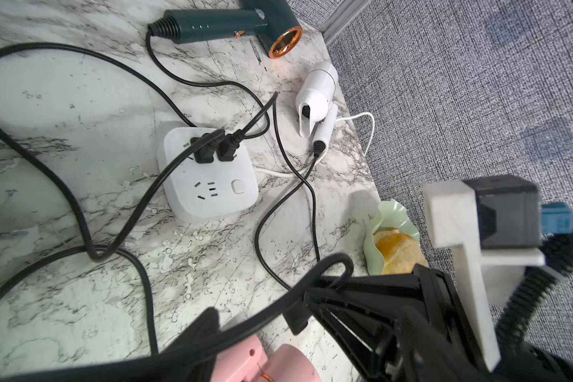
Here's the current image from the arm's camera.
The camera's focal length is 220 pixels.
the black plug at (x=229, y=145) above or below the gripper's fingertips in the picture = above
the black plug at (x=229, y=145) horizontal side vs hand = left
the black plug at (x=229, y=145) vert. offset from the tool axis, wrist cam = up by 2.3 cm
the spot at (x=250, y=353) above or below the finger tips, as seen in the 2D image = below
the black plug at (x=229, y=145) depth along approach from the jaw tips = 17.3 cm
